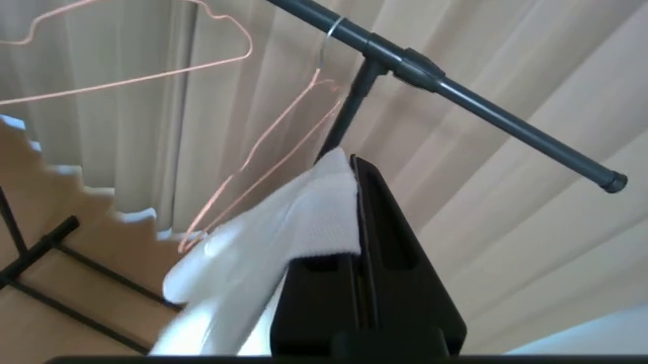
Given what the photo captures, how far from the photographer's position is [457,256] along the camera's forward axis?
3.394ft

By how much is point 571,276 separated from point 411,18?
859 mm

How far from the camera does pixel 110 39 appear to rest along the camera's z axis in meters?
0.940

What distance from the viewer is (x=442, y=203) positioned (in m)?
0.923

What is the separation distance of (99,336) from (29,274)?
1.079ft

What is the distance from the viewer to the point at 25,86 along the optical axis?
1.127 m

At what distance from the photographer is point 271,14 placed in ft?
2.476

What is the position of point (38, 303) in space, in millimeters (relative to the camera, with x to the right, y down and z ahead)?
(-929, 398, 1062)

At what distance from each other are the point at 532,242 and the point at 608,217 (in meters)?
0.181

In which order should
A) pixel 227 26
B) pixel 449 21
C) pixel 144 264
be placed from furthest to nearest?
pixel 144 264 → pixel 227 26 → pixel 449 21

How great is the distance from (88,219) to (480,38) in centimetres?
147.5

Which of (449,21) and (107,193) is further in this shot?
(107,193)

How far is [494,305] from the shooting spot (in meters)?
1.132

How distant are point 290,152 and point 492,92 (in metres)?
0.575

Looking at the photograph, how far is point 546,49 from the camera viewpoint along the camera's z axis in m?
0.614

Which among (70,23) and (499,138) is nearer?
(499,138)

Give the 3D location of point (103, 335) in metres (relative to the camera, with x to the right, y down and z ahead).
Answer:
(-0.727, 0.508, 1.076)

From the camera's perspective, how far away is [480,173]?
0.824m

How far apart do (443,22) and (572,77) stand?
265 millimetres

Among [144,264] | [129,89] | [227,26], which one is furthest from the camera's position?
[144,264]

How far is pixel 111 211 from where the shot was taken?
53.61 inches

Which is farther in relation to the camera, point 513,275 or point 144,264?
point 144,264

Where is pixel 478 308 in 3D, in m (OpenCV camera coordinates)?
(0.557, 0.454, 1.168)
